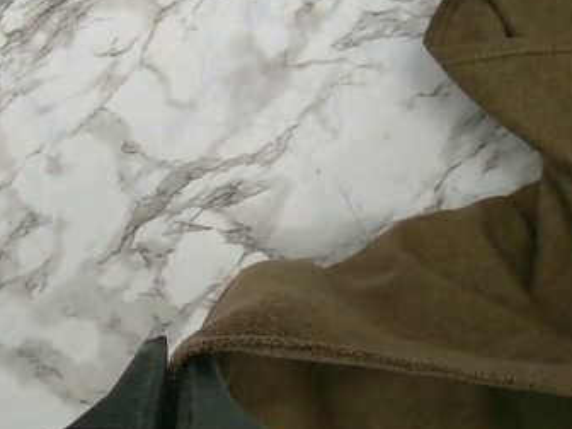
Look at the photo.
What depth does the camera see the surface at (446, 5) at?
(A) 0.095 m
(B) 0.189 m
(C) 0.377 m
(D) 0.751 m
(C) 0.377 m
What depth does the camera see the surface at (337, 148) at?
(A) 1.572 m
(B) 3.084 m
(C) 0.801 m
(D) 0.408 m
(D) 0.408 m
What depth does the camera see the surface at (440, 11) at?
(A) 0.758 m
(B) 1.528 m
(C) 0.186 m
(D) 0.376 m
(D) 0.376 m
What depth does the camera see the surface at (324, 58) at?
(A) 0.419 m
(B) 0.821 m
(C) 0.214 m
(A) 0.419 m
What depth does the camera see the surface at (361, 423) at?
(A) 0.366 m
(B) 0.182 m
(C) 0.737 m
(A) 0.366 m
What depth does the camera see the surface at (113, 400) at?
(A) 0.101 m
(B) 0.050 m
(A) 0.101 m
